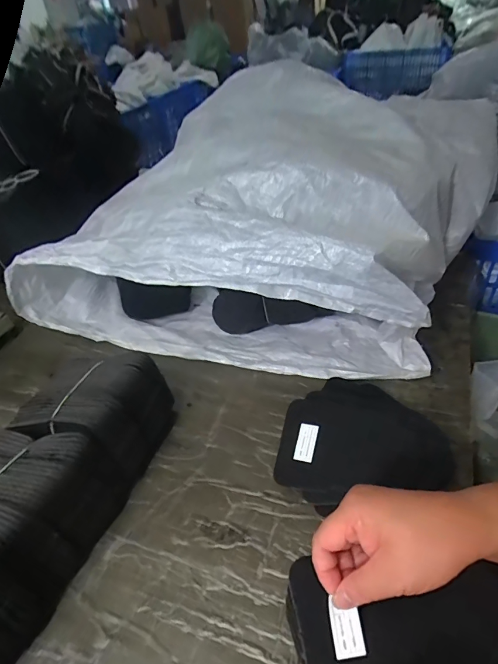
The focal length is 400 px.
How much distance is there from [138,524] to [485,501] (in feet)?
1.10

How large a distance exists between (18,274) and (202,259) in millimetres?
348

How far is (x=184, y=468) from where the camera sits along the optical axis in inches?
18.59

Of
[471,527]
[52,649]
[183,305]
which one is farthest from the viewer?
[183,305]

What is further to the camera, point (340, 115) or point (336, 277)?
point (340, 115)

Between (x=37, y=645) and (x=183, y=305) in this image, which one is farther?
(x=183, y=305)

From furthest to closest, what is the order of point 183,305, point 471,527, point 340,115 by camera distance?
point 183,305, point 340,115, point 471,527

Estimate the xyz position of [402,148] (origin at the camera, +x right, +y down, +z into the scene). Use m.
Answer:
(0.174, -0.206, 0.462)

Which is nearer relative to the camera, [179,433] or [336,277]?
[336,277]

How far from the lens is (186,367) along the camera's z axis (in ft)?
1.95

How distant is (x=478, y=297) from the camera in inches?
32.51

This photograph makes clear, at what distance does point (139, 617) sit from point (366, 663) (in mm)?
208

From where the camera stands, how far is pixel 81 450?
0.39 meters

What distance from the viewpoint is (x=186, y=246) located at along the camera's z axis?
452 millimetres

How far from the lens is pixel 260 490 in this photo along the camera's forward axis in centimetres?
43.7

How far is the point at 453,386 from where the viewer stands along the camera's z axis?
515 millimetres

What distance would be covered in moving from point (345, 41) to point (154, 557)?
7.708 feet

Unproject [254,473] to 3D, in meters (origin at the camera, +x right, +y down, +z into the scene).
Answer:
(0.007, 0.164, 0.456)

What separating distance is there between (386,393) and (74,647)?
1.397ft

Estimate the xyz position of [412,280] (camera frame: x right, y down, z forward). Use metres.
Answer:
(0.218, -0.068, 0.534)

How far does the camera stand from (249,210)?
45.7cm

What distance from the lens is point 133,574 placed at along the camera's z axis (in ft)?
1.27

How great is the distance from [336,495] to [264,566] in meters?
0.10
